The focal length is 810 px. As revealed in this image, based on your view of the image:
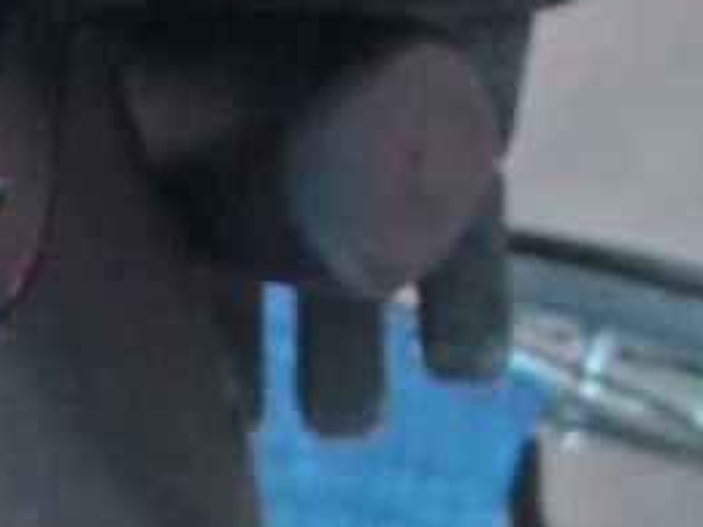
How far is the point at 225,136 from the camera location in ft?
0.277

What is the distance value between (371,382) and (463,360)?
3.0 centimetres

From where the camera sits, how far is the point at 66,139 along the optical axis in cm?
6.7

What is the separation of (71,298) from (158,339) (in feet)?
0.039

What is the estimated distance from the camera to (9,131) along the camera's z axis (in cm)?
6.1

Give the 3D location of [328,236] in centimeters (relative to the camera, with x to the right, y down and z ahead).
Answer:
(-0.3, -0.3, 8.8)

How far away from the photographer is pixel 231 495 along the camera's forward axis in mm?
88

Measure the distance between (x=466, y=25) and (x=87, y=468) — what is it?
60 mm

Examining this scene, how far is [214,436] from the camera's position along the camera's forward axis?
0.278 ft

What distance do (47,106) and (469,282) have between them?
0.341 feet

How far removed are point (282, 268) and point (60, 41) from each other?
3.4cm

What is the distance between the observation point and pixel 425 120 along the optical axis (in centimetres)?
9.0

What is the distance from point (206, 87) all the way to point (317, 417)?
65mm

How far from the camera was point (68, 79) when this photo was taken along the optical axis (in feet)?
0.224

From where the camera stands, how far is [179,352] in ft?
0.260

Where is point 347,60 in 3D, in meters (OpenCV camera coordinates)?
(-0.001, -0.021, 0.084)

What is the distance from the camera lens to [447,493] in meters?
0.396

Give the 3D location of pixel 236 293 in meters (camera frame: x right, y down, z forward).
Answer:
(-0.015, 0.004, 0.101)
